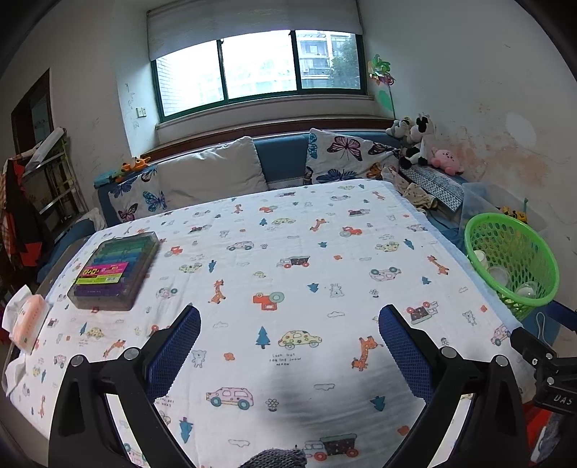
[request] Camera distance of the surface at 129,164?
[reply] approximately 1181 mm
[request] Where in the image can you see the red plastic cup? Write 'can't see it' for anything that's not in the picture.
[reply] can't see it
[request] Can you see whether the surface at 191,118 or the surface at 265,278 is farther from the camera?
[reply] the surface at 191,118
